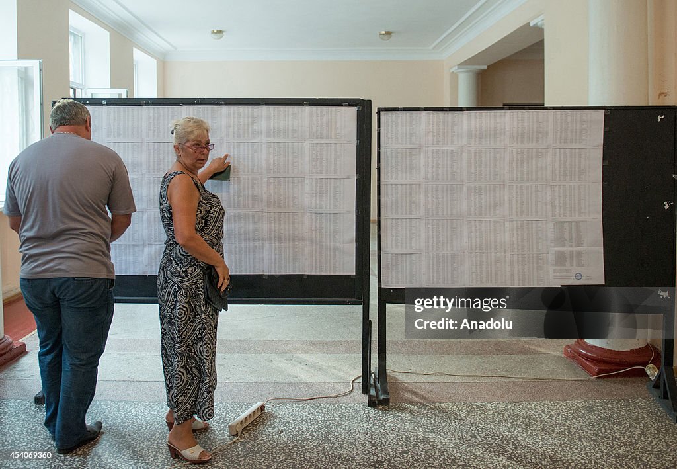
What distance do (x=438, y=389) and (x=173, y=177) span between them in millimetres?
1790

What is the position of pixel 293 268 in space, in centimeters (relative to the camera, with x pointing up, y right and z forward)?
(-17, -22, 291)

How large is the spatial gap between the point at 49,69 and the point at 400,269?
4757mm

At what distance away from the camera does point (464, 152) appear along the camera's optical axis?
113 inches

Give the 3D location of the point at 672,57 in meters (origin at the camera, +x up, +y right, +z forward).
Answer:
(1.00, 1.88, 3.27)

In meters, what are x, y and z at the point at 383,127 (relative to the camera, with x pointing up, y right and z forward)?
(0.53, 0.22, 2.87)

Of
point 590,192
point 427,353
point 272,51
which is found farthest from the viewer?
point 272,51

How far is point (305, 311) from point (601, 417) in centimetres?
272

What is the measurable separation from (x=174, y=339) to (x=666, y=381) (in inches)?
92.3

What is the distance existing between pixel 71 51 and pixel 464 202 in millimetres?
6547

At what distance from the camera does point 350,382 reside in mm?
3201

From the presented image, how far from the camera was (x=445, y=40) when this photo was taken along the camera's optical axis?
9.91 meters

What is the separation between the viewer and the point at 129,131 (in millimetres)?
2877

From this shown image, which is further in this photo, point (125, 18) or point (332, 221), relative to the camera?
point (125, 18)

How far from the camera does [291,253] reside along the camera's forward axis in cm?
291

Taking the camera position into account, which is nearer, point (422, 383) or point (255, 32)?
point (422, 383)

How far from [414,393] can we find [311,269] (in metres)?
0.85

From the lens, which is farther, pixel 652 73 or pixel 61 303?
pixel 652 73

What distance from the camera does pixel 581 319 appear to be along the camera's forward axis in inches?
118

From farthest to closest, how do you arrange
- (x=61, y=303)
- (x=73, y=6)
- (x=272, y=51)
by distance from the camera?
1. (x=272, y=51)
2. (x=73, y=6)
3. (x=61, y=303)

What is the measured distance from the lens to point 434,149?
2873 mm

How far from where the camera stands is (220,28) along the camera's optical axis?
8.98 m

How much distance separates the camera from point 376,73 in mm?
11016
